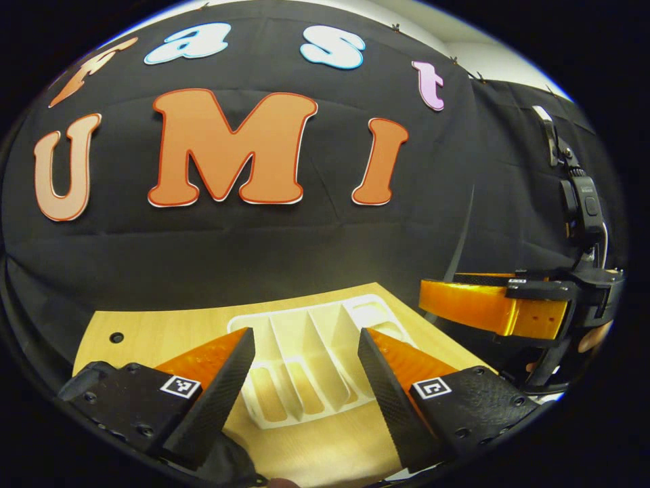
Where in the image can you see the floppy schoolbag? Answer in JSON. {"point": null}
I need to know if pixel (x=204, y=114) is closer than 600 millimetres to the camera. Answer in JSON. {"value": true}
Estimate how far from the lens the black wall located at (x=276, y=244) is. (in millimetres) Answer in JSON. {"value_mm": 596}
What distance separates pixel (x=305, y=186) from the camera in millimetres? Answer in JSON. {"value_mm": 530}
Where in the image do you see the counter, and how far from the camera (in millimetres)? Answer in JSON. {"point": [154, 332], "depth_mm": 460}
